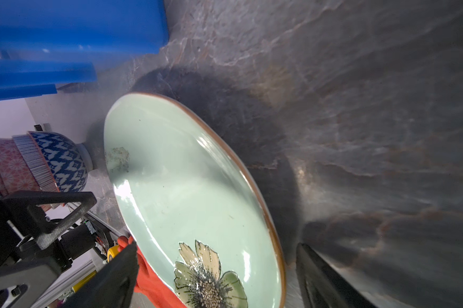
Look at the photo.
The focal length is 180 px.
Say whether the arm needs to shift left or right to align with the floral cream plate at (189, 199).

The floral cream plate at (189, 199)? left.

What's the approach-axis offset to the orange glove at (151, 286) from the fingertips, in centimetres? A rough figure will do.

9 centimetres in the pointing direction.

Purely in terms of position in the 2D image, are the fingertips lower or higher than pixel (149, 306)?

In the 2D image, the fingertips appear higher than pixel (149, 306).

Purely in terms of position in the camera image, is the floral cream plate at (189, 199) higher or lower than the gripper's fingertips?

In the camera image, the floral cream plate at (189, 199) appears higher than the gripper's fingertips.

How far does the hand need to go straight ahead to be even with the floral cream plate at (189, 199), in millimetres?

About 52 millimetres, forward only.

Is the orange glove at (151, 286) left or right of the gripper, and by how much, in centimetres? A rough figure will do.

10 centimetres left, approximately.

